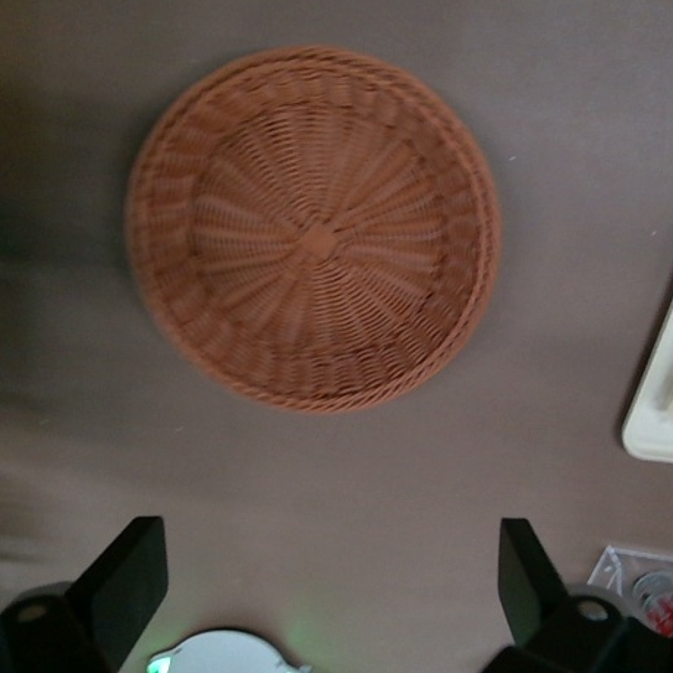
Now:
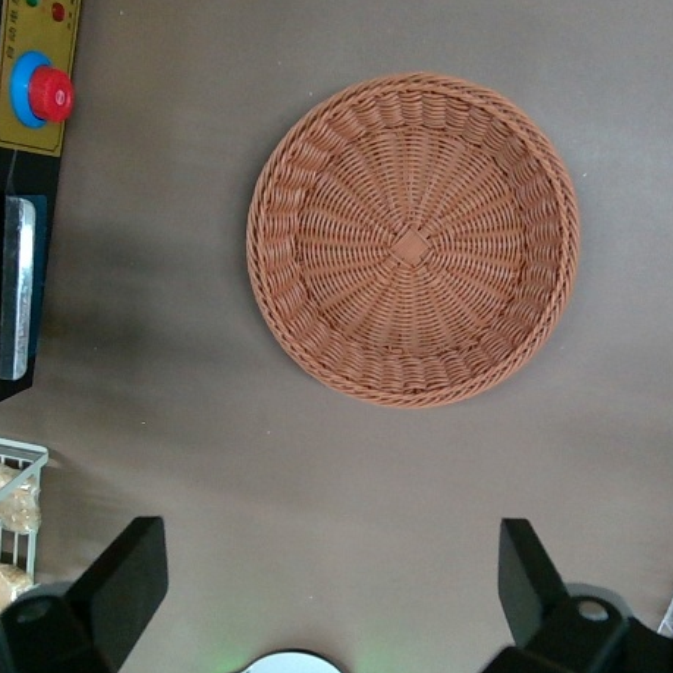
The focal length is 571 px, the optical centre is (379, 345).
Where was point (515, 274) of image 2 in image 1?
[434, 268]
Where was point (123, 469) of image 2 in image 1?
[28, 468]
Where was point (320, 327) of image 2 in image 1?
[221, 328]
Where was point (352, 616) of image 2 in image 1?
[280, 597]
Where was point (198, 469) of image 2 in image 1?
[108, 466]
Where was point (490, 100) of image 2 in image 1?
[398, 81]
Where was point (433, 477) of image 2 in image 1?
[354, 469]
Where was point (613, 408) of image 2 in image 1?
[539, 401]
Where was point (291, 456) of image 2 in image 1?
[205, 452]
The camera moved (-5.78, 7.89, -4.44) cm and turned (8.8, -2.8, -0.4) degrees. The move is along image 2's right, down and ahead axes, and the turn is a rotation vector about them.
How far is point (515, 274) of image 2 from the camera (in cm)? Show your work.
Same point in image 1: (434, 268)
Lens distortion: small
Corrected for the turn = (434, 268) rotated by (-8.8, 2.8, 0.4) degrees = (462, 356)
Shift in y = 356 - 274 = 82 px
Pixels from centre = 356 - 345 = 11 px
Depth = (focal length * move down - pixels from centre * move ahead) / shift = (571 * 7.89 - 11 * (-4.44)) / 82 = (4505.19 - (-48.84)) / 82 = 4554.03 / 82 = 55.5 cm
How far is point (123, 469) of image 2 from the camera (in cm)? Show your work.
Same point in image 1: (28, 468)
Lens distortion: small
Corrected for the turn = (28, 468) rotated by (-8.8, 2.8, 0.4) degrees = (49, 556)
Shift in y = 556 - 469 = 87 px
Pixels from centre = 556 - 345 = 211 px
Depth = (focal length * move down - pixels from centre * move ahead) / shift = (571 * 7.89 - 211 * (-4.44)) / 87 = (4505.19 - (-936.84)) / 87 = 5442.03 / 87 = 62.6 cm
